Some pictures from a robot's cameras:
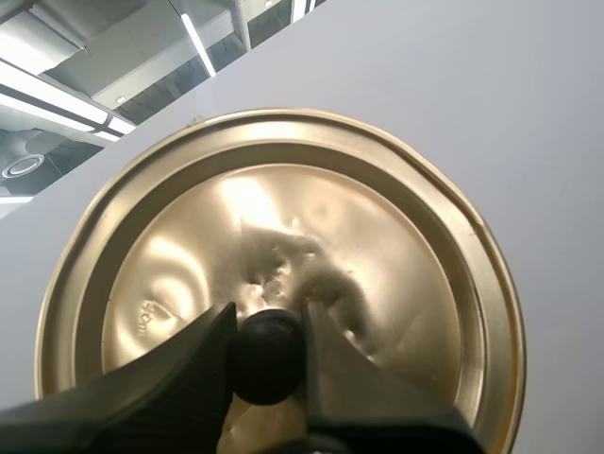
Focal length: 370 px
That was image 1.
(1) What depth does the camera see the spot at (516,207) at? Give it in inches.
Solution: 14.3 in
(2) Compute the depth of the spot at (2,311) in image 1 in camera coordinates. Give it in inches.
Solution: 13.9 in
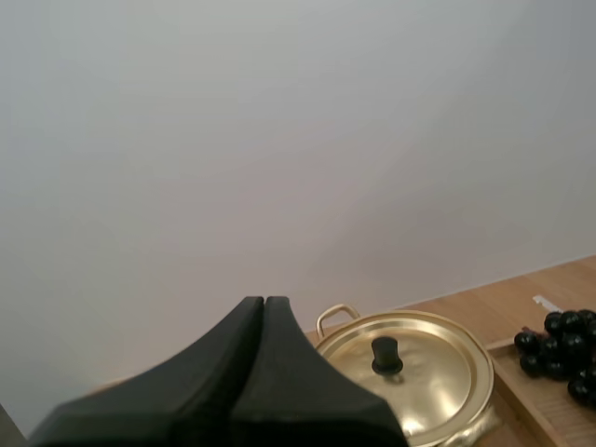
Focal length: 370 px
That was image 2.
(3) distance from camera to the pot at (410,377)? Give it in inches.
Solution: 12.6 in
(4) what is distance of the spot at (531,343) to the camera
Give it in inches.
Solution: 14.3 in
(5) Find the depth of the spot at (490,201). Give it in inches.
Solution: 20.0 in
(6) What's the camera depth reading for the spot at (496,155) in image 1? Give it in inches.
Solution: 14.6 in
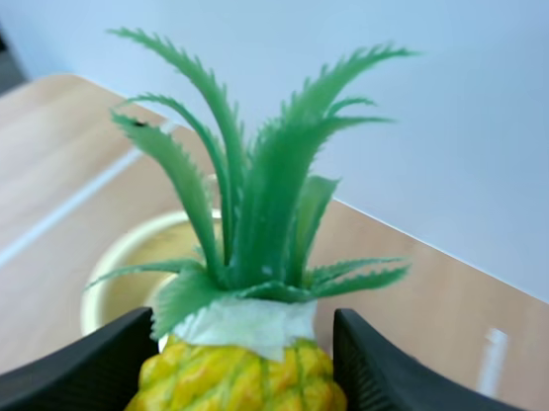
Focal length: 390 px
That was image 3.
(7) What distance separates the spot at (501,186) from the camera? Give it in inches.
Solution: 12.4 in
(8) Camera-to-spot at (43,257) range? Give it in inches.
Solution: 15.0 in
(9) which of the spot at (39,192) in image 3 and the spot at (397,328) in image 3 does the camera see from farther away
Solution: the spot at (39,192) in image 3
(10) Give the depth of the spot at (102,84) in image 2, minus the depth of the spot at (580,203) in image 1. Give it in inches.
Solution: 2.2 in
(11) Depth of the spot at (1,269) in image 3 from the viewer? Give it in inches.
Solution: 14.6 in
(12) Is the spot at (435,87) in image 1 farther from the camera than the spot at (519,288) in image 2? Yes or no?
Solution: no
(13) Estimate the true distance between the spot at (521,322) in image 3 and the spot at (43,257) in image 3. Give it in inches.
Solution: 18.7 in
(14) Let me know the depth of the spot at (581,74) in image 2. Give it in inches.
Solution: 18.4 in
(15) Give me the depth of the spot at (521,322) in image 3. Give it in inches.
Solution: 14.3 in
